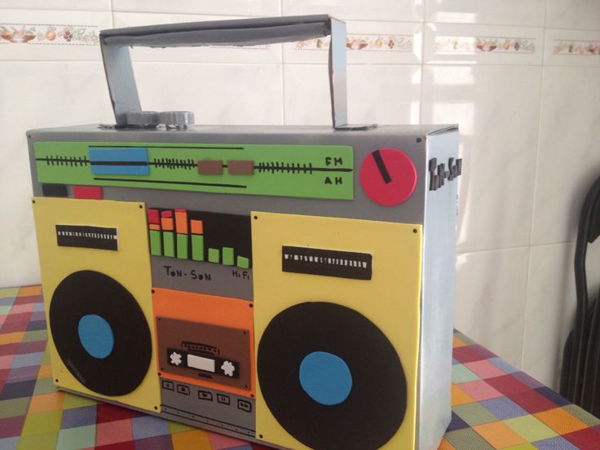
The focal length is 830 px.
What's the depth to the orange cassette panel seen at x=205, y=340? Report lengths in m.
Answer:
0.901 metres
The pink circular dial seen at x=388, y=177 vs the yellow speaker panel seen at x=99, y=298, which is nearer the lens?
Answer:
The pink circular dial
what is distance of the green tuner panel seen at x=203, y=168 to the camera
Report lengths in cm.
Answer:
85.8 centimetres
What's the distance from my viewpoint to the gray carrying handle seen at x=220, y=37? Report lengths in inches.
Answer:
34.7 inches
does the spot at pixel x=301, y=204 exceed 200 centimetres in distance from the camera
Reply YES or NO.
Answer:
NO
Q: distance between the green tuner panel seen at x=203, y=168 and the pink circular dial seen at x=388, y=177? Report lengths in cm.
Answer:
20.1 centimetres
